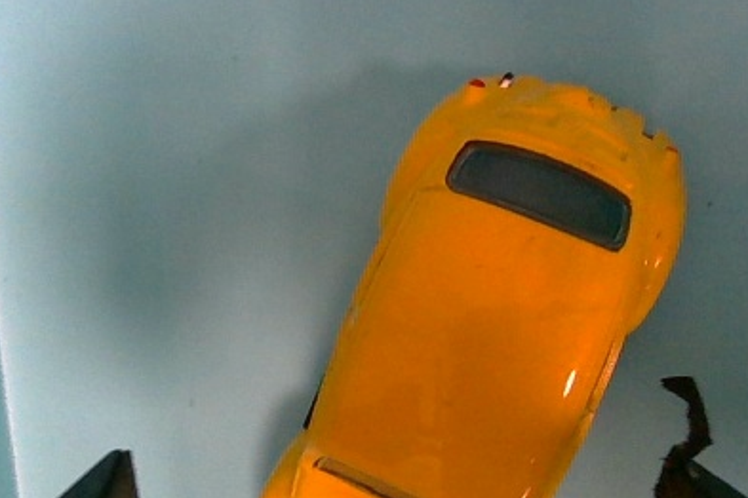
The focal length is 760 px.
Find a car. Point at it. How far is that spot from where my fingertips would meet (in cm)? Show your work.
Where the fingertips would meet: pixel (378, 456), depth ~ 10.2 cm
Car: pixel (533, 210), depth ~ 9.7 cm
Ahead = object depth - fingertip depth = 9.7 - 10.2 = -0.5 cm
Right of the fingertips ~ 2.0 cm
Down from the fingertips ~ -3.2 cm
Total distance = sqrt(ahead**2 + right**2 + down**2) = sqrt((-0.5)**2 + 2.0**2 + (-3.2)**2) = 3.8 cm
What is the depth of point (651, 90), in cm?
12.6
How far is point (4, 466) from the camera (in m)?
0.156
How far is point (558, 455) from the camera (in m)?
0.096
